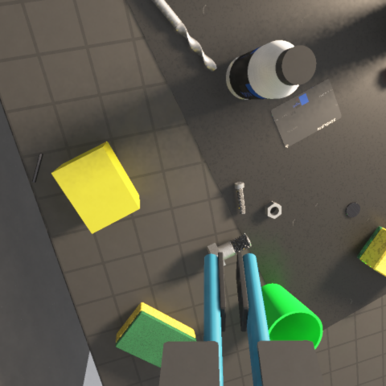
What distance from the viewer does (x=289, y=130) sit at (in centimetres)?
41.0

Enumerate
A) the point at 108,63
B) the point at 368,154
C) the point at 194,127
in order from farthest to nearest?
the point at 368,154 → the point at 194,127 → the point at 108,63

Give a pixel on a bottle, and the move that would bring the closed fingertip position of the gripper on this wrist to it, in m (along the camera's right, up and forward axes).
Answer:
[270,70], offset (0.053, 0.132, 0.153)

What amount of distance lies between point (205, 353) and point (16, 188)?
76.4 cm

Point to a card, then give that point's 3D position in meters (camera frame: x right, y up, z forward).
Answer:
[306,113], at (0.146, 0.102, 0.408)

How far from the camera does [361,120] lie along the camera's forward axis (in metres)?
0.424

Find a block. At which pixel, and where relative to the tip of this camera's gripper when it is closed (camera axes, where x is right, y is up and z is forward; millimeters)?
[97,188], offset (-113, 32, 216)

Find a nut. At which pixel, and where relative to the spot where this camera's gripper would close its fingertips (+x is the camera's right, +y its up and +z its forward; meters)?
(276, 211), offset (0.100, 0.003, 0.310)

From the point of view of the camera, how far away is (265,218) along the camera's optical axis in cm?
43.9

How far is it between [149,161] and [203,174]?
0.070 metres

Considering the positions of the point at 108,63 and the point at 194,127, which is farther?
the point at 194,127

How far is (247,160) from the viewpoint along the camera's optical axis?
0.412 meters

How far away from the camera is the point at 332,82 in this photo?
40.4cm

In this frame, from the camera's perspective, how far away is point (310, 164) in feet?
1.406

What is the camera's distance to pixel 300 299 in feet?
1.592

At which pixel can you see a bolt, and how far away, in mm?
(240, 196), 414 mm

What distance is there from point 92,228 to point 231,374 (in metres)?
0.333

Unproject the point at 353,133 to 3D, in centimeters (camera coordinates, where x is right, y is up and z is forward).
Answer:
(21.6, 8.1, 42.7)

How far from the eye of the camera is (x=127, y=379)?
18.54 inches

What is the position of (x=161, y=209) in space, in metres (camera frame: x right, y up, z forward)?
(-0.039, -0.021, 0.412)

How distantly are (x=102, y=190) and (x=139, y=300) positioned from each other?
0.180 meters

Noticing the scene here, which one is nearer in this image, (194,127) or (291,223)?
(194,127)
